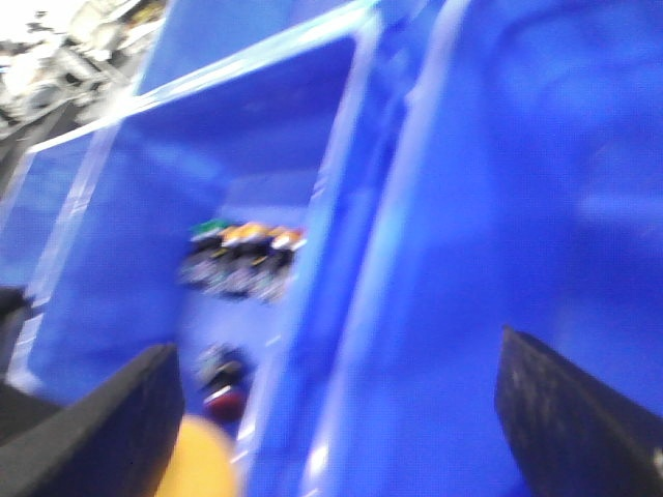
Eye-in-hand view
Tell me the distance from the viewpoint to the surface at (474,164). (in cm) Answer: Looks like 24.1 cm.
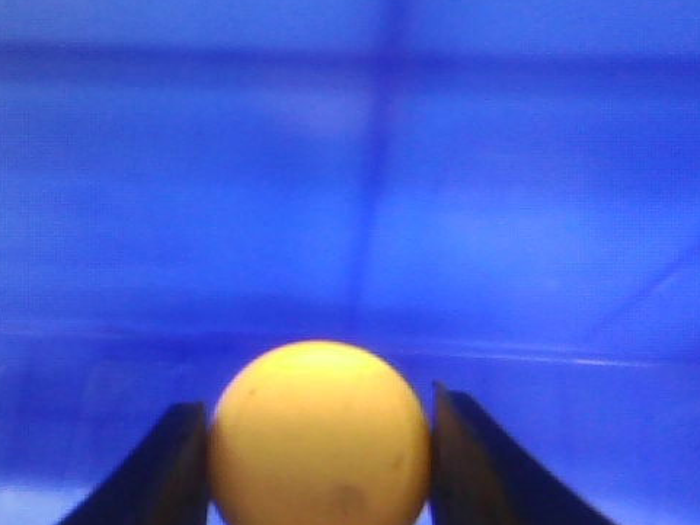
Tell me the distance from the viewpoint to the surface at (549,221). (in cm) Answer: Looks like 12.5 cm.
